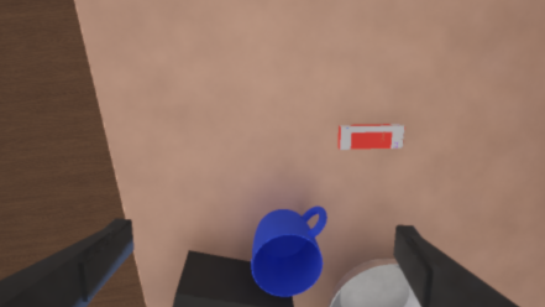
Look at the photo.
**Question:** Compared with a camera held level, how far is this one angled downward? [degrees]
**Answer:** 73

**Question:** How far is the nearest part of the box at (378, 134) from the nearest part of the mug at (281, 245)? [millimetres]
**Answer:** 73

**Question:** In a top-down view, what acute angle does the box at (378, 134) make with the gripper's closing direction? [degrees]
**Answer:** 1

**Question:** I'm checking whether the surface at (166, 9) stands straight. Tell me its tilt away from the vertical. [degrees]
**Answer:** 90

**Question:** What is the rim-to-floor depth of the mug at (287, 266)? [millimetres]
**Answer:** 70

